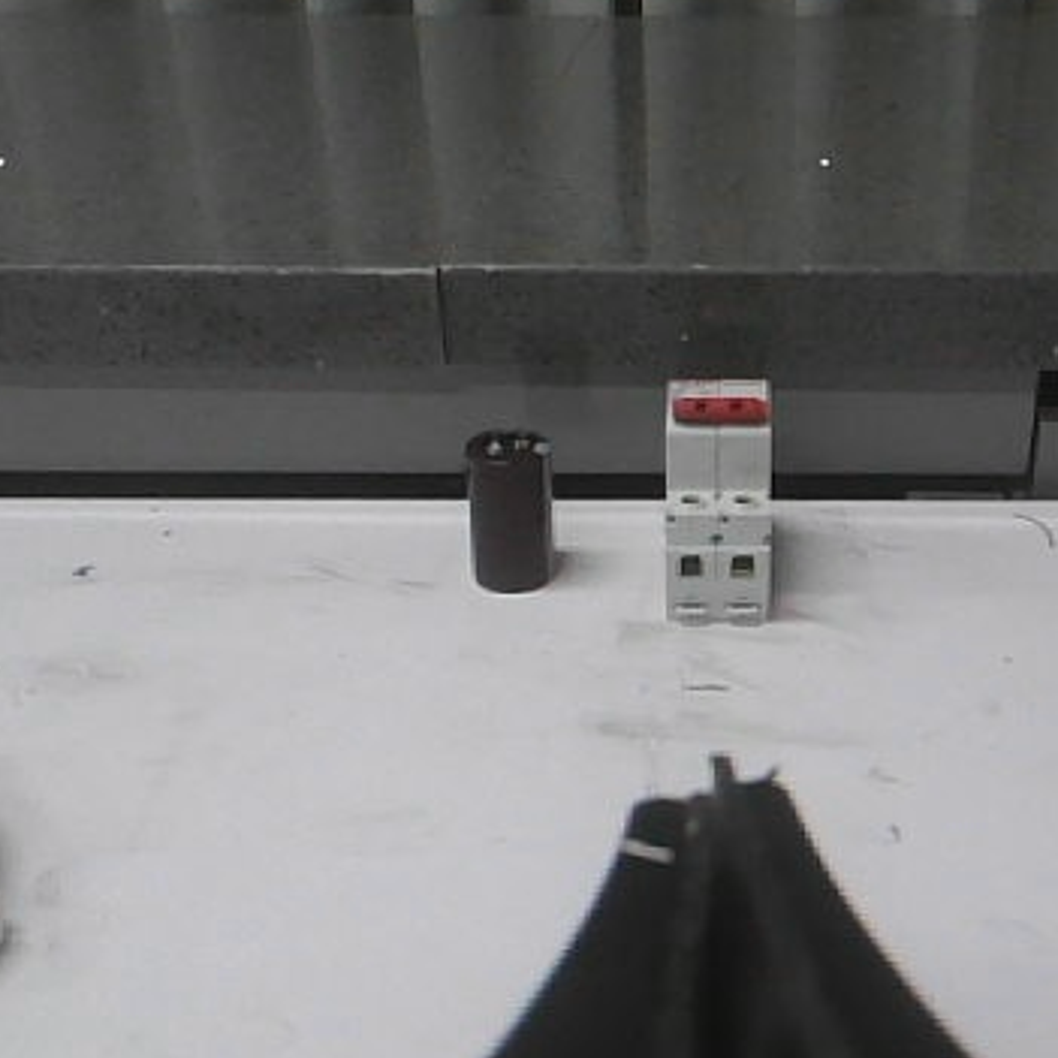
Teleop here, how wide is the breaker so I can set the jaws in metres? Just about 0.034 meters.
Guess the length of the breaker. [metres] 0.081 meters, roughly.
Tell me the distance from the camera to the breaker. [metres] Roughly 0.493 meters from the viewpoint.
